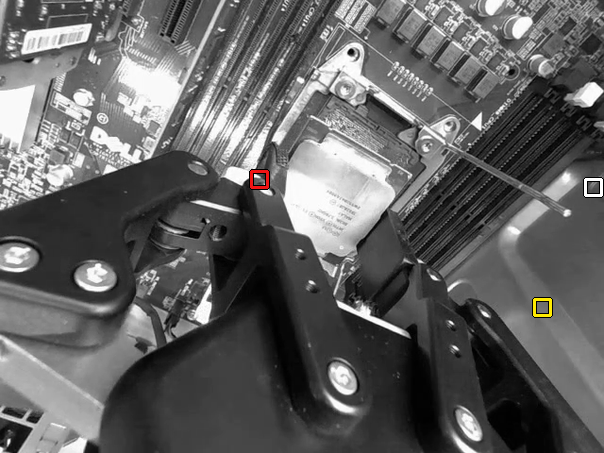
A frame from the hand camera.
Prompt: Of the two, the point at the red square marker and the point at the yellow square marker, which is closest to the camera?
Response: the point at the red square marker

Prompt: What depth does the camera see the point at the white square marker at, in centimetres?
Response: 17.1 centimetres

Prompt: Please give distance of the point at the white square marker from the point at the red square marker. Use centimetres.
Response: 15.7 centimetres

